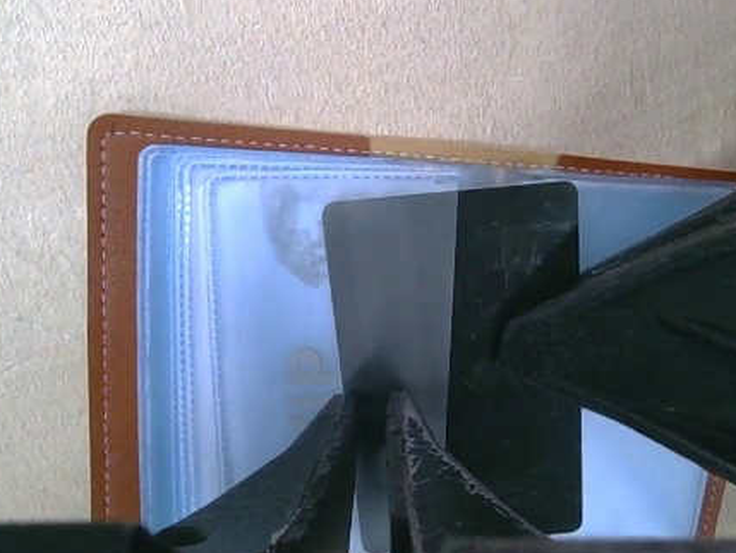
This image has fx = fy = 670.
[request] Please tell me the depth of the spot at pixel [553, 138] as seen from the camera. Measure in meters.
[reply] 0.153 m or so.
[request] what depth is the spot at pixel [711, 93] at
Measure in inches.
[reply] It's roughly 6.1 in from the lens.
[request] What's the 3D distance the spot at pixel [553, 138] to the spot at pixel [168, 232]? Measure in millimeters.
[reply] Roughly 89 mm.
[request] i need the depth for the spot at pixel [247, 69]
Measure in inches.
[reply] Its depth is about 5.7 in.
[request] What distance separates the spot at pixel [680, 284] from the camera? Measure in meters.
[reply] Looks like 0.119 m.
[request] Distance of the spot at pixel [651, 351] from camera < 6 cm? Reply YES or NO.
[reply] NO.
